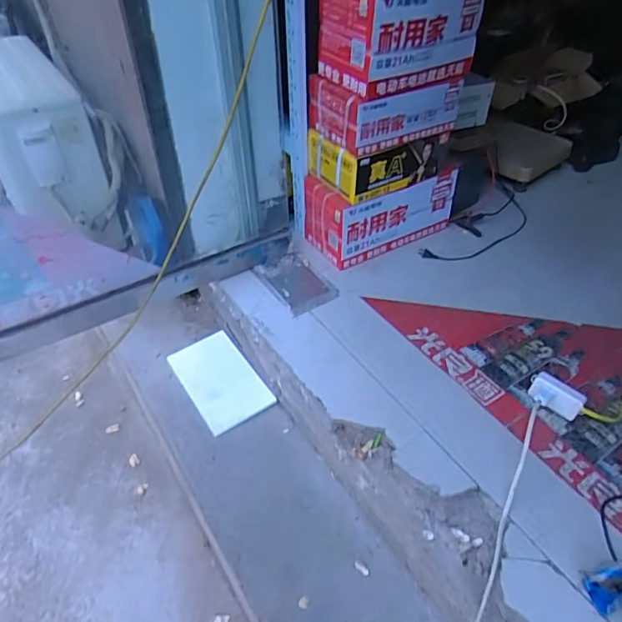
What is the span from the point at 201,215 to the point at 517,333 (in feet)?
2.797

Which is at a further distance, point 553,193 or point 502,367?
point 553,193

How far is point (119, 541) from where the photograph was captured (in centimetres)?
112.1

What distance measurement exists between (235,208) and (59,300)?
0.514m

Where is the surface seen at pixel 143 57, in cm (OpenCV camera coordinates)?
(-39.2, -59.3, 116.3)

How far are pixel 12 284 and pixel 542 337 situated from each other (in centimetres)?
117.4

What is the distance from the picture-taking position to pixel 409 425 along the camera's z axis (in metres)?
0.987

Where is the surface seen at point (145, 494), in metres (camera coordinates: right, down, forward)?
(-0.400, 0.444, 1.200)

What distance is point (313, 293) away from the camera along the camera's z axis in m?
1.290

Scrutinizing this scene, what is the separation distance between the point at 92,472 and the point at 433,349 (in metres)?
0.890

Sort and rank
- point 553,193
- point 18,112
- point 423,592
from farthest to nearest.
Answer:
1. point 553,193
2. point 18,112
3. point 423,592

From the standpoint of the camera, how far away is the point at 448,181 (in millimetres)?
1360

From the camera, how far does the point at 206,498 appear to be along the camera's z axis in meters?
1.082

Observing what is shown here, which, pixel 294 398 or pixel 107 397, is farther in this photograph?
pixel 107 397

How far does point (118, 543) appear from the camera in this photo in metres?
1.118

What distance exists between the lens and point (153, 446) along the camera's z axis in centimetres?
128.9

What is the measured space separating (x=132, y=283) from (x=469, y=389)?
808mm

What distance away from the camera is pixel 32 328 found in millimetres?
1123

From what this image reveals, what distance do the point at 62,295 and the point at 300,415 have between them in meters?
0.603

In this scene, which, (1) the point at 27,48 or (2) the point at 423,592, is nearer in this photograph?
(2) the point at 423,592

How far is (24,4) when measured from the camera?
195.5 cm

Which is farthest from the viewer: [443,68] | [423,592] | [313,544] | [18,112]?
[18,112]

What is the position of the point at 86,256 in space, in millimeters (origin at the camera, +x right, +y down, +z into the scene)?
(-496, -121, 1096)
